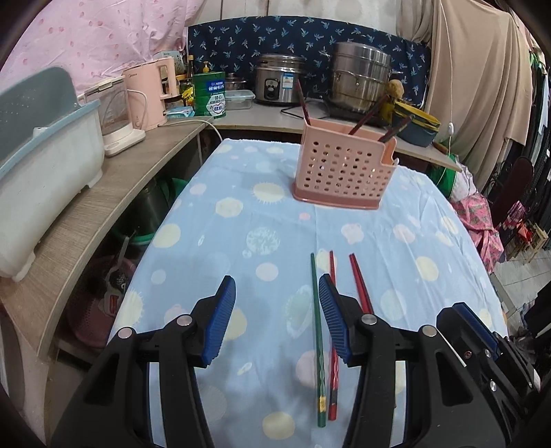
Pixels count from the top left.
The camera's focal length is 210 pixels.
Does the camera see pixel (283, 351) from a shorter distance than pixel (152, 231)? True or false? true
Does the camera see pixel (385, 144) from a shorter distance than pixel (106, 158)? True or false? true
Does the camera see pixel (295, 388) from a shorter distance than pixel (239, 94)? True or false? true
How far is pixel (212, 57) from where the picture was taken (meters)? 0.93
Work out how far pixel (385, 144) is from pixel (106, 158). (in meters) 0.69
